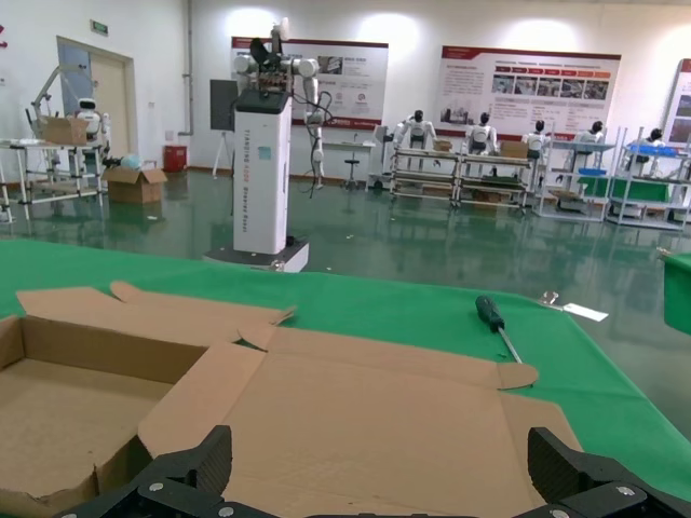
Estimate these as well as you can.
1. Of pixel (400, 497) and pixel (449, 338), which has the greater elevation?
Pixel (400, 497).
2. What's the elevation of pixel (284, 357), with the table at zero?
0.058 meters.
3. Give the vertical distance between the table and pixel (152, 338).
0.047 meters.
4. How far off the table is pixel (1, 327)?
0.044 meters.
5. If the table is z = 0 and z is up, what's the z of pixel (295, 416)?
0.055 meters.
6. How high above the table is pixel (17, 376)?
0.000 meters.
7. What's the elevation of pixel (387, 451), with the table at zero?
0.050 meters.
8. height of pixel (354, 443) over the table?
0.051 meters.
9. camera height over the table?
0.278 meters.
